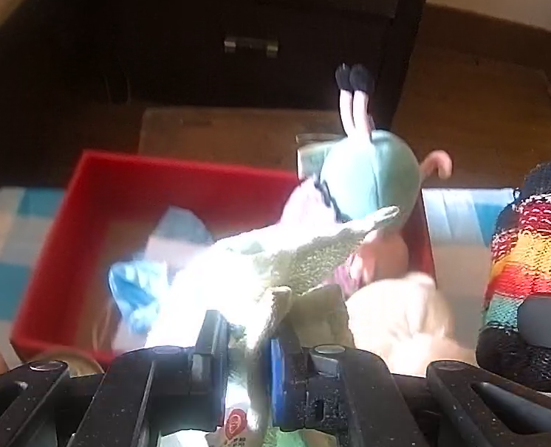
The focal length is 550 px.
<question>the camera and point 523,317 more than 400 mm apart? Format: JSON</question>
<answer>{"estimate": false}</answer>
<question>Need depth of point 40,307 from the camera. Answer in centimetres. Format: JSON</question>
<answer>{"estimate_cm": 36.0}</answer>
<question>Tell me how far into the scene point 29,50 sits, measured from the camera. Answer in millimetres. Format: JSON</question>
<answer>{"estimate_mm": 656}</answer>
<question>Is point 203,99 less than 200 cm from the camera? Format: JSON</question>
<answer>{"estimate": true}</answer>
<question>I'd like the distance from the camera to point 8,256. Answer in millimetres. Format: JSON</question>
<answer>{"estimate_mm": 444}</answer>
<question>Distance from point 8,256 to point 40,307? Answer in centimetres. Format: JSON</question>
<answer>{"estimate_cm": 11.3}</answer>
